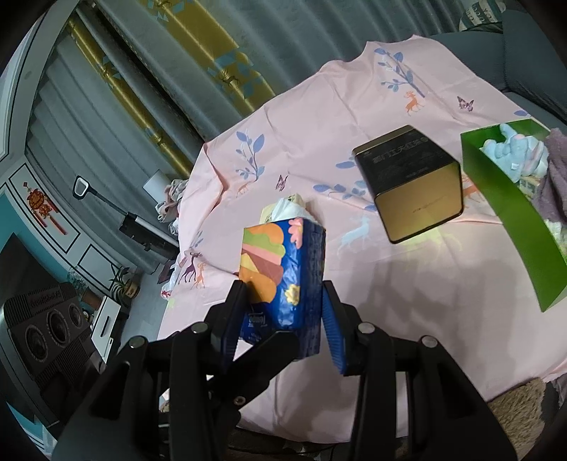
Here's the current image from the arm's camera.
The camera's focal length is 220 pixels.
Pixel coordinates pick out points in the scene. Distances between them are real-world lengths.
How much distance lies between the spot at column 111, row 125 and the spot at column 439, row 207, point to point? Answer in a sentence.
The direct distance between the spot at column 111, row 125 and the spot at column 439, row 207 works out to 69.6 inches.
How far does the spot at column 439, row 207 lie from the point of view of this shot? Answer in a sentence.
The distance from the camera to the spot at column 439, row 207 is 9.0 inches.
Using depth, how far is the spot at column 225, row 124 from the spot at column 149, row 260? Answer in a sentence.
The spot at column 225, row 124 and the spot at column 149, row 260 are 65.2 inches apart.
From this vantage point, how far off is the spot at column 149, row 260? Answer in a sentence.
The image puts the spot at column 149, row 260 at a depth of 76.9 inches.
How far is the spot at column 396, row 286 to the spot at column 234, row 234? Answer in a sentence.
From the spot at column 396, row 286 to the spot at column 234, row 234 it is 16.7 inches.
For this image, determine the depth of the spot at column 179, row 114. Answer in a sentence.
Judging by eye, the spot at column 179, row 114 is 41.9 inches from the camera.
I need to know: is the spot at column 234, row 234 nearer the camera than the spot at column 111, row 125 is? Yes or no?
yes
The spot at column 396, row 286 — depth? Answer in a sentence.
The distance from the camera to the spot at column 396, row 286 is 9.3 inches.
